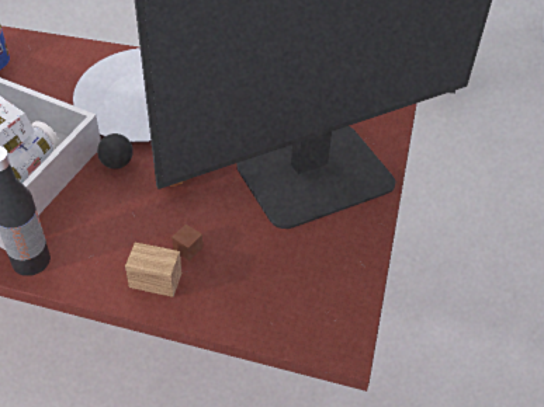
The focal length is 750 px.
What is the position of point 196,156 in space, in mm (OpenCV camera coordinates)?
(-110, -68, 1079)

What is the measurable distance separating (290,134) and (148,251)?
0.279 m

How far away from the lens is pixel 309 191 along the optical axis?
1214mm

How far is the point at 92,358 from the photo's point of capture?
5.673ft

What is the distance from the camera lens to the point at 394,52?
111.9 cm

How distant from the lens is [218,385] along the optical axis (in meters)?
1.703

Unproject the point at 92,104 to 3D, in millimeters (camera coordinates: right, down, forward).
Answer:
(-328, -181, 1336)

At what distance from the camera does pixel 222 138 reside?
107.8cm

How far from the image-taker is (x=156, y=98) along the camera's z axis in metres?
0.965

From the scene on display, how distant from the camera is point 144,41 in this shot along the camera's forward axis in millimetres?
891

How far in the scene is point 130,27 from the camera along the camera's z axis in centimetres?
258.0

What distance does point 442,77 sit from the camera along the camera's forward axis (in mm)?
1214

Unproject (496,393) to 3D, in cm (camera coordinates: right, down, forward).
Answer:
(48.4, 41.4, 172.9)
